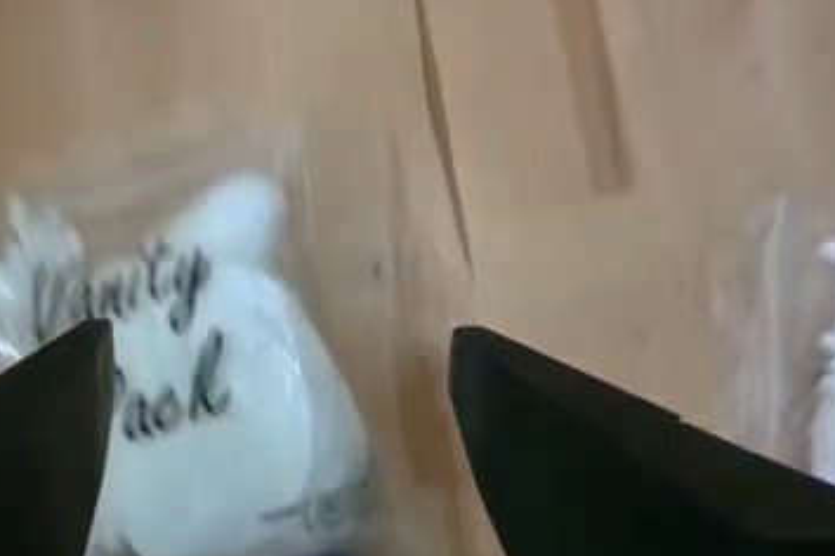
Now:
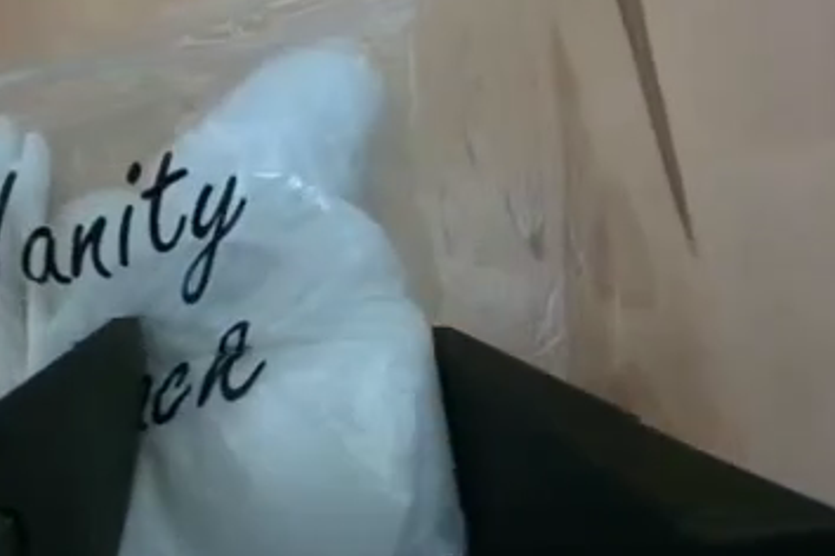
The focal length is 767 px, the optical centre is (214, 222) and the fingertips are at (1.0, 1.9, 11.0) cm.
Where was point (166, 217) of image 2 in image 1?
[159, 280]
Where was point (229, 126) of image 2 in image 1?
[195, 224]
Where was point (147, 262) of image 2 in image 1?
[146, 307]
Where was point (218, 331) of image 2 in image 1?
[197, 351]
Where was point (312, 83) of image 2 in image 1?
[242, 200]
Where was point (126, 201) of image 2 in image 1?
[134, 268]
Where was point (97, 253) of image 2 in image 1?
[116, 301]
